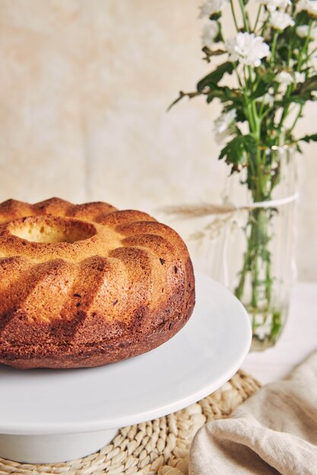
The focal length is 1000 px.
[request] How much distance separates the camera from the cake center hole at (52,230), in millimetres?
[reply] 866 mm.
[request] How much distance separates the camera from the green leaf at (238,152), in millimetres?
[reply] 947 mm.
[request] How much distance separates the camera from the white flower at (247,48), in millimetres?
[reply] 916 mm.
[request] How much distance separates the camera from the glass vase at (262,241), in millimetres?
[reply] 1029 mm.
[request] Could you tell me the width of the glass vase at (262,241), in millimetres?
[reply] 74 mm.
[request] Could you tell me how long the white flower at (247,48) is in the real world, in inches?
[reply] 1.6 in.
